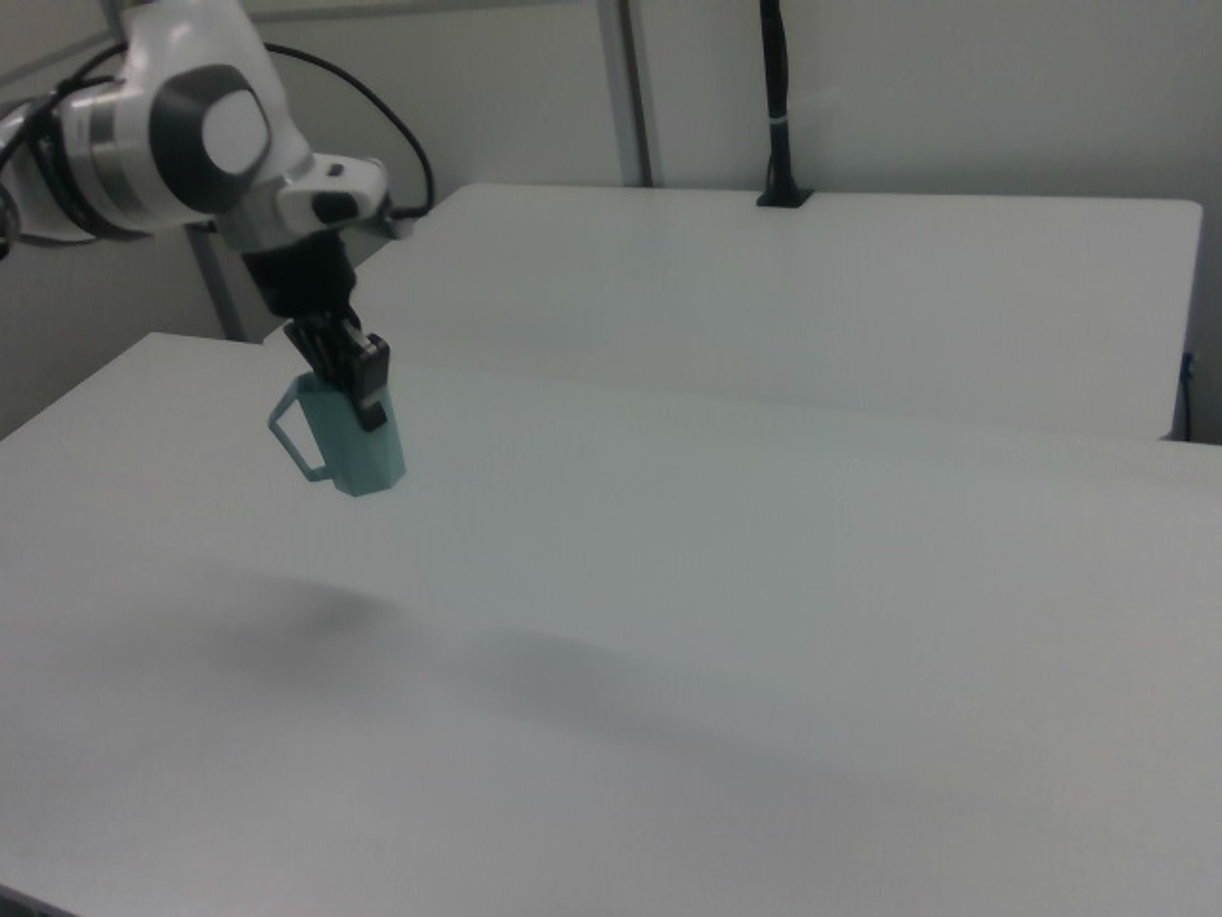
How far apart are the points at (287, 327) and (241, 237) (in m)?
0.13
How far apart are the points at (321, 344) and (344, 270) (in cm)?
6.4
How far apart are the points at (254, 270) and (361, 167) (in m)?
0.11
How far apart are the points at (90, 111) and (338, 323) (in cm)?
23.4
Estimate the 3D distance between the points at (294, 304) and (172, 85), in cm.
19.9
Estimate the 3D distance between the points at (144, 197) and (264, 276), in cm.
14.7
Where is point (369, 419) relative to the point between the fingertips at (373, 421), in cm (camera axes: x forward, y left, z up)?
-1.6, 0.0, 0.1
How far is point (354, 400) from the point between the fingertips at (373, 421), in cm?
3.4
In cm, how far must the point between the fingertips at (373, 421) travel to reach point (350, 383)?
5.5
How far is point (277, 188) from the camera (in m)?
0.84
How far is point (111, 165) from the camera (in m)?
0.73
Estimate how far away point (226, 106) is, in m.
0.76
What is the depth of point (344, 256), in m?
0.91
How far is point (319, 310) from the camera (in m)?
0.91
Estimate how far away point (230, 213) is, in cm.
84.6
